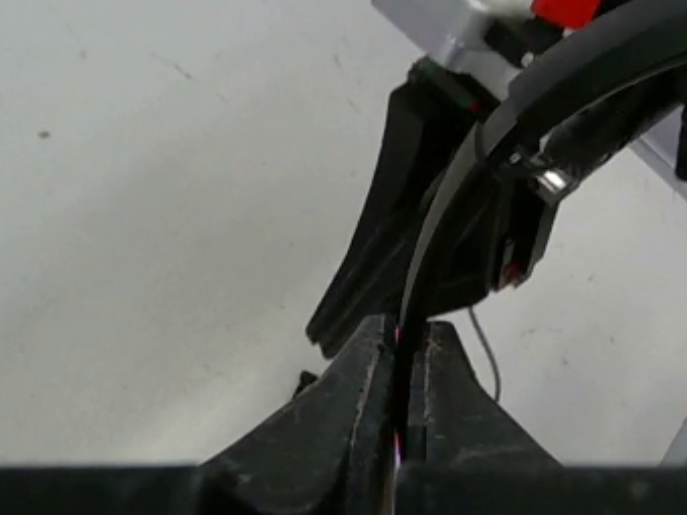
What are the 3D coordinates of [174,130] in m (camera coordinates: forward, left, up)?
(0.591, 0.120, 0.092)

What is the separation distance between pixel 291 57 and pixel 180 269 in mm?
210

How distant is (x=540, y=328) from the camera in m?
0.604

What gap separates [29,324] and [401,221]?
0.285 m

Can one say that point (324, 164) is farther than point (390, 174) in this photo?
Yes

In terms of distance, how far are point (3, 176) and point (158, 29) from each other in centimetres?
16.8

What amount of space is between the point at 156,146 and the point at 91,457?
220mm

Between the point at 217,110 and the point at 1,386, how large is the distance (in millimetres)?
245

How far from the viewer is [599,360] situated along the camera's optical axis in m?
0.604

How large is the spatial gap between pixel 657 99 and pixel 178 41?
1.341 ft

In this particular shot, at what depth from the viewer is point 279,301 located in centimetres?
55.6

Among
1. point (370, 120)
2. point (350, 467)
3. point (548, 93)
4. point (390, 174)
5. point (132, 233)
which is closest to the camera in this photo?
point (350, 467)

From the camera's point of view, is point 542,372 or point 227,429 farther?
point 542,372

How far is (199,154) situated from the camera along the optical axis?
0.588 m

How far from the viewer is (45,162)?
554mm

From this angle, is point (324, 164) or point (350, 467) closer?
point (350, 467)

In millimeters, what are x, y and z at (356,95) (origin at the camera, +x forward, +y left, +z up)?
(652, -12, 132)

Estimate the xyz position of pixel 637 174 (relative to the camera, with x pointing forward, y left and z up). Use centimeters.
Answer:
(70.3, -27.0, 7.6)

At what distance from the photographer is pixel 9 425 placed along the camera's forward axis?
0.478 m

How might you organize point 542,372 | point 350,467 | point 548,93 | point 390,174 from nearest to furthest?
1. point 350,467
2. point 548,93
3. point 390,174
4. point 542,372

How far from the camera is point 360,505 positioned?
3.21 inches

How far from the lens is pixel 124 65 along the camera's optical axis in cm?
60.3

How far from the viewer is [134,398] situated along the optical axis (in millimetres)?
502
